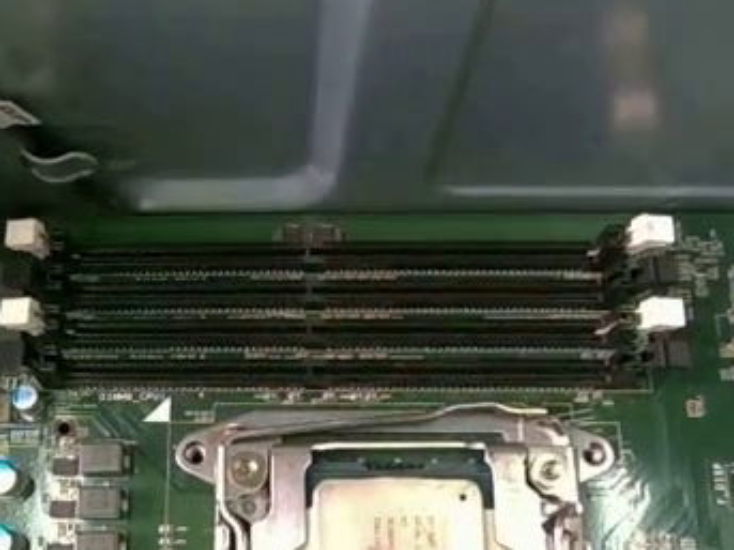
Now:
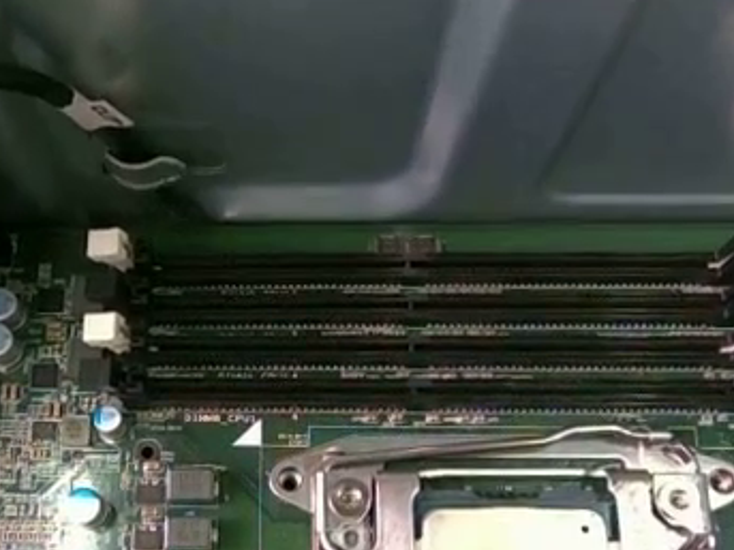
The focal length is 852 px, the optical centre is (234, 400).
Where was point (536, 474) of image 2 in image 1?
[421, 446]
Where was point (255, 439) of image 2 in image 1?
[164, 416]
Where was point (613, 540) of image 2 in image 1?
[488, 507]
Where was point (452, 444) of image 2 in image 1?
[345, 419]
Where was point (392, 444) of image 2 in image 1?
[289, 419]
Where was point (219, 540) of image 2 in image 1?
[129, 509]
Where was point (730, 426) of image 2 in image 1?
[604, 403]
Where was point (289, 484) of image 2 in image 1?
[196, 458]
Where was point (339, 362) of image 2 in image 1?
[243, 344]
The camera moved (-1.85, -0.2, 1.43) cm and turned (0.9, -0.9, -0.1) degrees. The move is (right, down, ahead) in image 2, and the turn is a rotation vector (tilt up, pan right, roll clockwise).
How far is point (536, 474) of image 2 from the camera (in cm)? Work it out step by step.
Match in image 1: (421, 446)
Lens distortion: small
With the camera's turn undone = (421, 446) rotated by (-0.9, 0.9, 0.1) degrees = (435, 460)
Disparity in x = 435 − 536 = -101 px
Pixels from centre = 435 − 234 = 201 px
Depth = (focal length × move right − pixels from centre × move ahead) / disparity = (852 × (-1.85) − 201 × 1.43) / (-101) = (-1576.2 − 287.43) / (-101) = -1863.63 / (-101) = 18.5 cm
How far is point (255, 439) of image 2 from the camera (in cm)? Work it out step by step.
Match in image 1: (164, 416)
Lens distortion: small
With the camera's turn undone = (164, 416) rotated by (-0.9, 0.9, 0.1) degrees = (177, 429)
Disparity in x = 177 − 255 = -78 px
Pixels from centre = 177 − 234 = -57 px
Depth = (focal length × move right − pixels from centre × move ahead) / disparity = (852 × (-1.85) − (-57) × 1.43) / (-78) = (-1576.2 − (-81.51)) / (-78) = -1494.69 / (-78) = 19.2 cm
